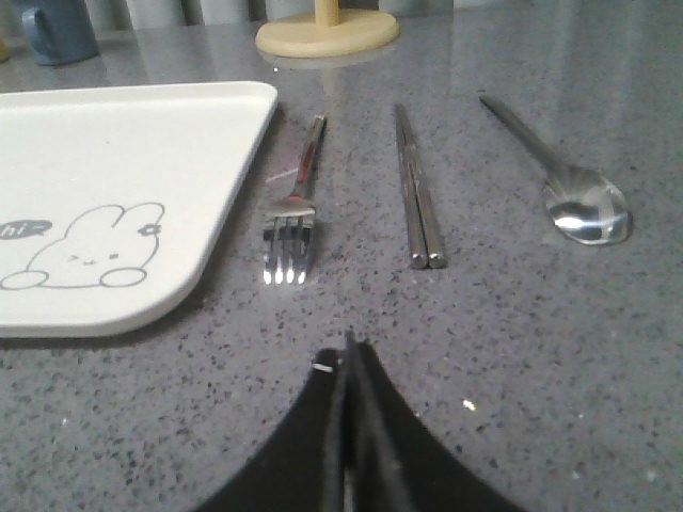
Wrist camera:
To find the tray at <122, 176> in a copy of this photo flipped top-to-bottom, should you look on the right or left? Left.
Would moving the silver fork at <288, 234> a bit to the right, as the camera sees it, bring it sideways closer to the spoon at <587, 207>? Yes.
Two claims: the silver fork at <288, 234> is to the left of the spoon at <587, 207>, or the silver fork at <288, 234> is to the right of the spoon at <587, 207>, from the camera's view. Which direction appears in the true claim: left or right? Left.
